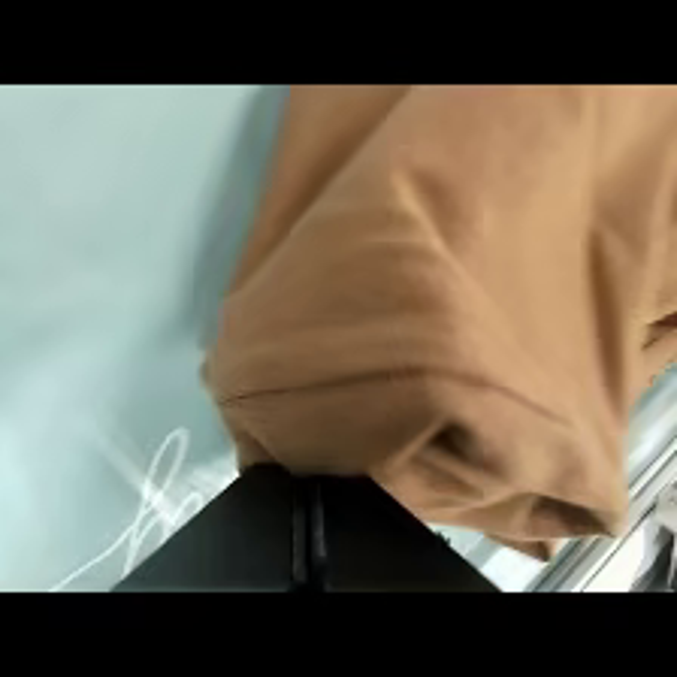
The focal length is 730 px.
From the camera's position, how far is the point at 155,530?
200 mm

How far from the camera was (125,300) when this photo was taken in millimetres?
172

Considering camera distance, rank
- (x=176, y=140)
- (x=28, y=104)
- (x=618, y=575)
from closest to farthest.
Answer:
(x=28, y=104) → (x=176, y=140) → (x=618, y=575)

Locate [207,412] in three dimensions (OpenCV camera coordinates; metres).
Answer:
(-0.030, 0.017, 0.201)

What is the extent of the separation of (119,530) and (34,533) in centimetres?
2.4

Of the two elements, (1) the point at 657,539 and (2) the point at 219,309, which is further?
(1) the point at 657,539

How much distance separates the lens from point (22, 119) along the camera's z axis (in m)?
0.14

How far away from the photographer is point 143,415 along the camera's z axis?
0.19 meters

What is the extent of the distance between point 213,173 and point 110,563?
105 millimetres

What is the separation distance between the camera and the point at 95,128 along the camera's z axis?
15.3cm

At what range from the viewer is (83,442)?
176 mm

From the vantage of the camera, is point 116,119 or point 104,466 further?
point 104,466

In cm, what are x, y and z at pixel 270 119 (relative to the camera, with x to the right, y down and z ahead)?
(-1.1, -5.9, 18.5)

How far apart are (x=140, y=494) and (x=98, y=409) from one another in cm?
3.0

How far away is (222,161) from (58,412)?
7.2cm

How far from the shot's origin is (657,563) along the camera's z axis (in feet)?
1.81

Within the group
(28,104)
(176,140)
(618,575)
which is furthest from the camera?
(618,575)

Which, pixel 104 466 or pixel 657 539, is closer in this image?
pixel 104 466

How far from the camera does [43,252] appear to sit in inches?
6.08

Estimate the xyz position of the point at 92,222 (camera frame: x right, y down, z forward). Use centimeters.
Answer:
(-4.9, -2.8, 16.0)

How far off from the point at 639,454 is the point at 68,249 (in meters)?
0.40

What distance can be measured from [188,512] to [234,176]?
3.72 inches

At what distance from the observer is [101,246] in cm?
16.3
